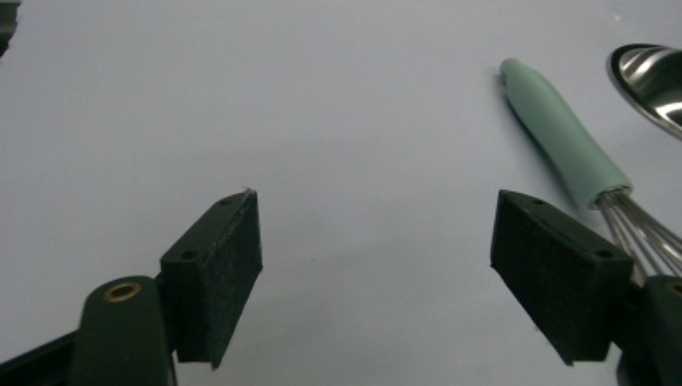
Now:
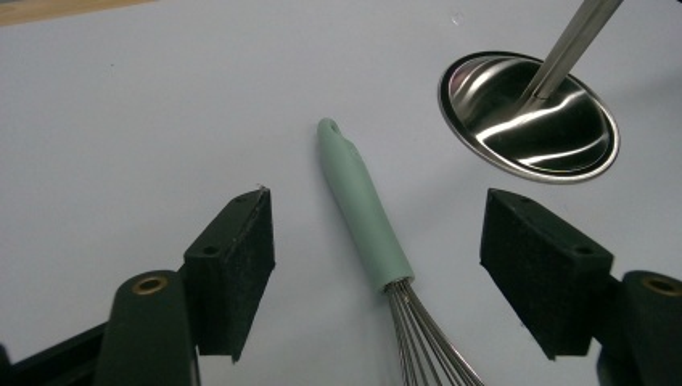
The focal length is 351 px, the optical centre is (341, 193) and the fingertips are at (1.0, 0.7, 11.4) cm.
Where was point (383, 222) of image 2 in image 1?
[587, 142]
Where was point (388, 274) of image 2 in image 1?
[599, 182]
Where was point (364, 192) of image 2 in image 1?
[563, 114]
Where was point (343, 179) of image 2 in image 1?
[539, 103]
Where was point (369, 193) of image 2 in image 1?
[568, 116]
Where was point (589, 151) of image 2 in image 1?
out of view
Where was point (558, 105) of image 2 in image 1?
out of view
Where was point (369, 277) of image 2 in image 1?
[570, 194]
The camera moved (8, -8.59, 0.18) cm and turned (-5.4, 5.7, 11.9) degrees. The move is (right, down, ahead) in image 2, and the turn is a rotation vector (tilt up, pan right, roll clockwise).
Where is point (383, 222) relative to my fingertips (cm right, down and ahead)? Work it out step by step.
Same point in image 1: (587, 142)
Lens distortion: small
Without the rotation = (587, 142) rotated by (5.4, -5.7, -11.9) degrees = (525, 67)
Parallax in y = 67 − 222 = -155 px
Pixels from centre = 67 − 193 = -126 px
Depth = (focal length × move down − pixels from centre × move ahead) ÷ parallax = (351 × (-8.59) − (-126) × 0.18) ÷ (-155) = (-3015.09 − (-22.68)) ÷ (-155) = -2992.41 ÷ (-155) = 19.3 cm
Right of the camera = (x − centre x) × depth ÷ focal length = (383 − 341) × 19.3 ÷ 351 = 2.3 cm
Down from the camera = (y − centre y) × depth ÷ focal length = (222 − 193) × 19.3 ÷ 351 = 1.6 cm
From the fingertips = (right, down, depth) − fingertips = (2.3, 1.6, 19.3) − (1.0, 0.7, 11.4) = (1.3, 0.9, 7.9) cm
Between the fingers? no
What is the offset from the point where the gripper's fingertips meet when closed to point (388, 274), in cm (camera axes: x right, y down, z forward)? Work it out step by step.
Same point in image 1: (599, 182)
Lens distortion: small
Without the rotation = (599, 182) rotated by (5.4, -5.7, -11.9) degrees = (541, 104)
Parallax in y = 104 − 274 = -170 px
Pixels from centre = 104 − 193 = -89 px
Depth = (focal length × move down − pixels from centre × move ahead) ÷ parallax = (351 × (-8.59) − (-89) × 0.18) ÷ (-170) = (-3015.09 − (-16.02)) ÷ (-170) = -2999.07 ÷ (-170) = 17.6 cm
Right of the camera = (x − centre x) × depth ÷ focal length = (388 − 341) × 17.6 ÷ 351 = 2.4 cm
Down from the camera = (y − centre y) × depth ÷ focal length = (274 − 193) × 17.6 ÷ 351 = 4.1 cm
From the fingertips = (right, down, depth) − fingertips = (2.4, 4.1, 17.6) − (1.0, 0.7, 11.4) = (1.4, 3.4, 6.2) cm
Between the fingers? no
